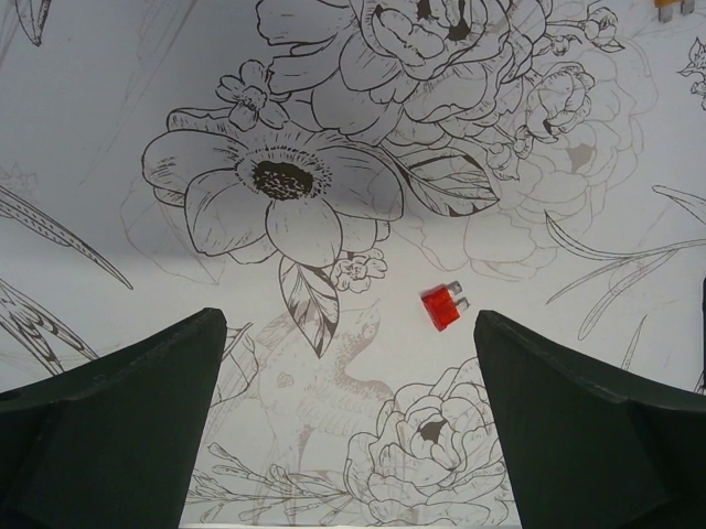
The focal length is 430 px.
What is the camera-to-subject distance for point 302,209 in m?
0.17

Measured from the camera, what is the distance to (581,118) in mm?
183

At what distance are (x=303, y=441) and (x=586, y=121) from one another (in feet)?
0.65

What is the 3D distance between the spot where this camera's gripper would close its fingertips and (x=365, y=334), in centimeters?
5.5

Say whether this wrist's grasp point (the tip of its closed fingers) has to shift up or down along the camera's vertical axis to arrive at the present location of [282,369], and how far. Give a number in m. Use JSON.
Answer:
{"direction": "down", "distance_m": 0.030}

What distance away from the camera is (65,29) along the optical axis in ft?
0.45

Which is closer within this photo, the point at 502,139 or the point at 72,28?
the point at 72,28

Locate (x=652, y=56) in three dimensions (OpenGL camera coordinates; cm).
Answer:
(12.5, 8.7, -17.8)

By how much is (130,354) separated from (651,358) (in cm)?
26.8

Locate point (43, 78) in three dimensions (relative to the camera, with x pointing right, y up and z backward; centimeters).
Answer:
(-10.2, 6.2, -14.1)

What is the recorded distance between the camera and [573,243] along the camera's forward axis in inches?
8.08

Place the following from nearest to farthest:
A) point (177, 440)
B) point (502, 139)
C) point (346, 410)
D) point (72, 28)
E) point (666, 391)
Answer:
point (666, 391) < point (177, 440) < point (72, 28) < point (502, 139) < point (346, 410)

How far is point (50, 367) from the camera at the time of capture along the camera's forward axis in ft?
0.58

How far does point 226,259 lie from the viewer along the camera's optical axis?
17.5cm

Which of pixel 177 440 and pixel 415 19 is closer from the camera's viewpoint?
pixel 177 440

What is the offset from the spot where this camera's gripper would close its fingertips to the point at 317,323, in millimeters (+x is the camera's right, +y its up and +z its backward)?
(-10, -8, -45)

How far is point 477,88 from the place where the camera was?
0.17 m

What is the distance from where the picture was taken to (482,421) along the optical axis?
23.7 centimetres

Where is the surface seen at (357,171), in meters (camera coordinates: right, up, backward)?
(0.002, 0.038, -0.173)

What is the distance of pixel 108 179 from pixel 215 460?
0.462ft

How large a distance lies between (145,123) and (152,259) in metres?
0.05

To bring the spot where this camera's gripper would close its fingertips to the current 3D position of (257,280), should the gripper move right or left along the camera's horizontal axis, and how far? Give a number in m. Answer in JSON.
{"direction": "left", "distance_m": 0.034}

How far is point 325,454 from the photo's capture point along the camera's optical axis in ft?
0.74

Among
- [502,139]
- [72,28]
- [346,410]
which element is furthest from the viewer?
[346,410]

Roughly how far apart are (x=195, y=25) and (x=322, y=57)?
0.143 ft

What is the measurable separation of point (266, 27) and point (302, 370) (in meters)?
0.14

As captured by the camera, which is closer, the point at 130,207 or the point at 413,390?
the point at 130,207
